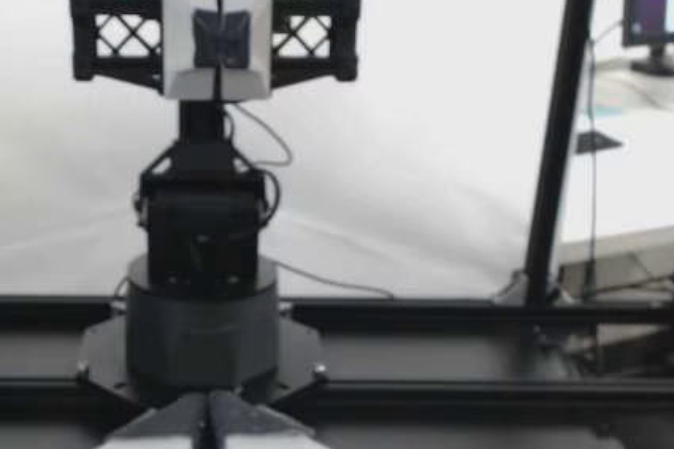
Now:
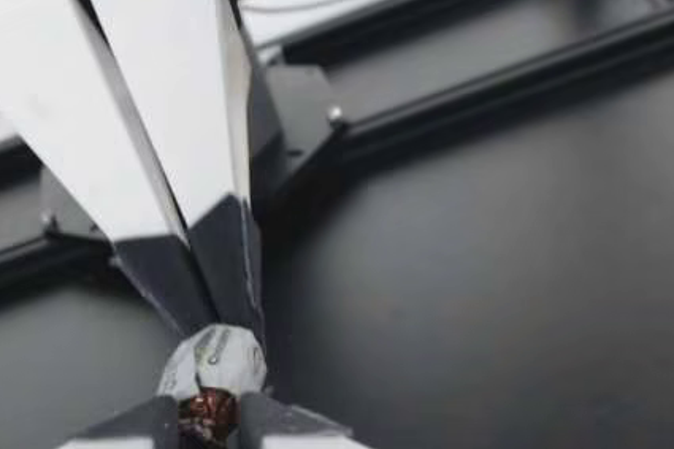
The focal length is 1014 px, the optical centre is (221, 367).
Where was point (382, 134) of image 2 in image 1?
[351, 396]
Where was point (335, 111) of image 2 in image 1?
[320, 367]
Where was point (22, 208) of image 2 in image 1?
[57, 353]
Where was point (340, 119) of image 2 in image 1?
[322, 374]
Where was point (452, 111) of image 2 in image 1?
[406, 398]
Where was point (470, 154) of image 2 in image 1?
[409, 433]
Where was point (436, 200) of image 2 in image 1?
out of view
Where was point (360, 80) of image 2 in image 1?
[345, 351]
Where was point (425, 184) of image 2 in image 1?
[371, 443]
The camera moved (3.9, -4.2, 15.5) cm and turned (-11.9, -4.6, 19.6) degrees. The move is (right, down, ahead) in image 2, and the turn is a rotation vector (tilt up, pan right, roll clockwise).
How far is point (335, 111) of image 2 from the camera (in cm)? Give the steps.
Same point in image 1: (320, 367)
Lens distortion: small
Corrected for the turn = (320, 367) rotated by (11.9, 4.6, -19.6) degrees = (363, 107)
Parallax in x = 363 - 335 = 28 px
Pixels from centre = 363 - 221 = 142 px
Depth = (focal length * move right - pixels from centre * move ahead) / parallax = (1014 * 3.9 - 142 * 15.5) / 28 = (3954.6 - 2201) / 28 = 1753.6 / 28 = 62.6 cm
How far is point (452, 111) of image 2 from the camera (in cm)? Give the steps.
Same point in image 1: (406, 398)
Lens distortion: small
Corrected for the turn = (406, 398) rotated by (11.9, 4.6, -19.6) degrees = (458, 107)
Parallax in x = 458 - 452 = 6 px, too small to triangulate
Estimated depth: about 60.1 cm
